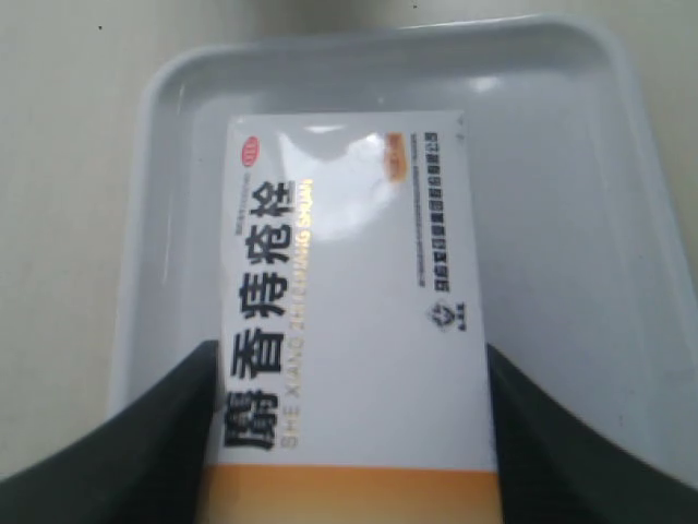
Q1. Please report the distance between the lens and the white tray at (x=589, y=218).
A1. 7.6 inches.

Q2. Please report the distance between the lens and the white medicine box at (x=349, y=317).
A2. 3.8 inches.

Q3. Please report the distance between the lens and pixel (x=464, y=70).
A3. 8.6 inches.

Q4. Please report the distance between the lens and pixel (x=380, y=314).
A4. 3.8 inches.

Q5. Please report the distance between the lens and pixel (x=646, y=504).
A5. 2.5 inches.

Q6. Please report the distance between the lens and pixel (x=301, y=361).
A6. 3.8 inches.

